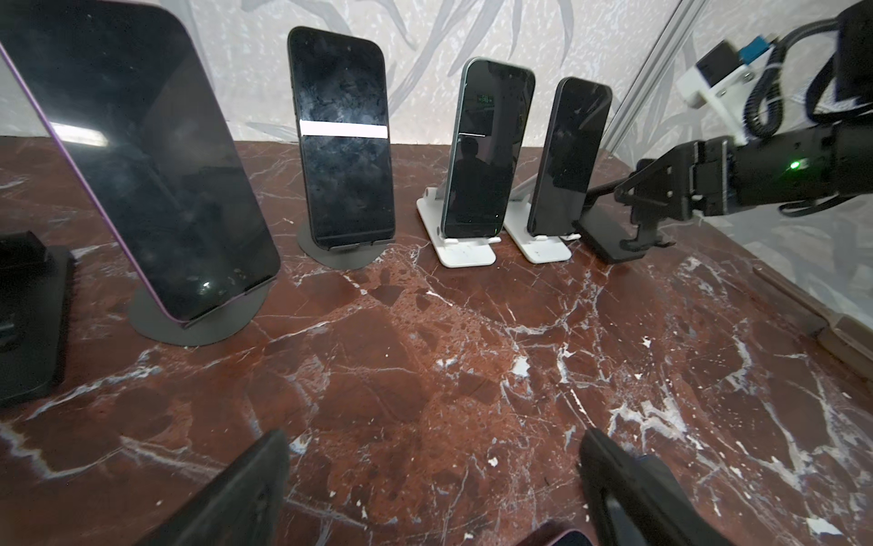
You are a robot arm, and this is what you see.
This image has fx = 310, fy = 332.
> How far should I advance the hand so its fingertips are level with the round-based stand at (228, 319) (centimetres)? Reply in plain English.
Along the gripper's pointing direction, the round-based stand at (228, 319) lies ahead of the fingertips by 12.3 centimetres.
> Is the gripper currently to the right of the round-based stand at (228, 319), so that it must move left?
yes
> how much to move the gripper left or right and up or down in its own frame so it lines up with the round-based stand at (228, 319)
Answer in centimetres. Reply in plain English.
The alignment correction needed for the round-based stand at (228, 319) in the gripper's frame is 15.1 centimetres left and 4.3 centimetres down.
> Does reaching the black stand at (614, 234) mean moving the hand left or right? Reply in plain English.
Aligning the TCP with the black stand at (614, 234) requires a shift to the right.
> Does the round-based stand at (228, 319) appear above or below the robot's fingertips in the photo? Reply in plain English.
The round-based stand at (228, 319) appears above the robot's fingertips in the photo.
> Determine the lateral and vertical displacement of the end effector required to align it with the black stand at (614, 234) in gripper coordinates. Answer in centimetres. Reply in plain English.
The alignment correction needed for the black stand at (614, 234) in the end effector's frame is 25.3 centimetres right and 6.3 centimetres down.
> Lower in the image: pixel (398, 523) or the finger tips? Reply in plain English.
Pixel (398, 523) is lower in the image.
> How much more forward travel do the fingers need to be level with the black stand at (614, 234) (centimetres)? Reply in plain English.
Projected onto the approach axis, the distance from the fingertips to the black stand at (614, 234) comes to 34.5 centimetres.
